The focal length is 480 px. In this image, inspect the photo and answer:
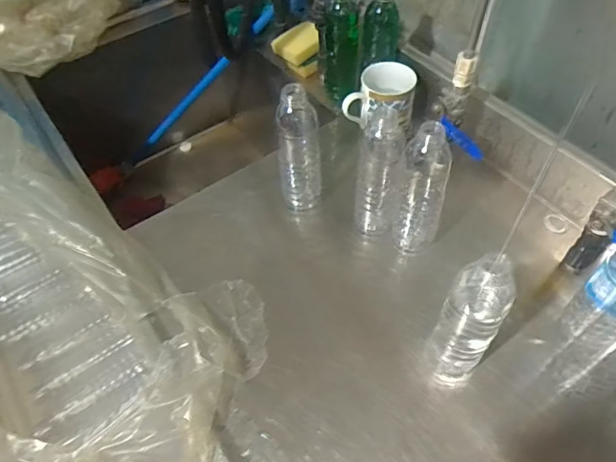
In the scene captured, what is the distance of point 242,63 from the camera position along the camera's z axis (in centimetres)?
109.8

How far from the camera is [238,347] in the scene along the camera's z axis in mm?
618

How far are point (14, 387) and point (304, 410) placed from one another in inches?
22.68

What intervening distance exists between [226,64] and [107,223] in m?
0.496

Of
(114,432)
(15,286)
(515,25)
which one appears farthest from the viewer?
(15,286)

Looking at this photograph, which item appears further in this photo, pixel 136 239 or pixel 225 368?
pixel 136 239

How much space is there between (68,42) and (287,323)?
0.760 metres

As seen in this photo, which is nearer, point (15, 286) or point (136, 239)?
point (136, 239)

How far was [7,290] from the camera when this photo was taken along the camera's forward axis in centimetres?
83.5

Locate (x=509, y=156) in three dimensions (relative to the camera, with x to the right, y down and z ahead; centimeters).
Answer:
(31.4, -11.6, 73.4)

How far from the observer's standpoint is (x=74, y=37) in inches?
39.25

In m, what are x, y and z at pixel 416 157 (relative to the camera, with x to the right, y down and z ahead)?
(0.129, -0.088, 0.564)

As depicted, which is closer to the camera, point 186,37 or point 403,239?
point 403,239

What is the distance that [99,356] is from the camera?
86.3 centimetres

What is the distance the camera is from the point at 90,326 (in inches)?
35.57

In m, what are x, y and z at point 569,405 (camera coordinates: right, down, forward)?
(0.309, 0.206, 0.562)

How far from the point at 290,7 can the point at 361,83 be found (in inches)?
11.47

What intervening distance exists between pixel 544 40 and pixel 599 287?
1.298ft

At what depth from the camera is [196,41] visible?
4.064ft

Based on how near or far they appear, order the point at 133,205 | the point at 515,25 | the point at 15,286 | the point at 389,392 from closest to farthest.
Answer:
1. the point at 389,392
2. the point at 515,25
3. the point at 15,286
4. the point at 133,205

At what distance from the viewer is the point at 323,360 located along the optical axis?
624mm

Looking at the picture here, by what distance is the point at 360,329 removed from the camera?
0.670m

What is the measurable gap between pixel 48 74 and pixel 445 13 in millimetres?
822
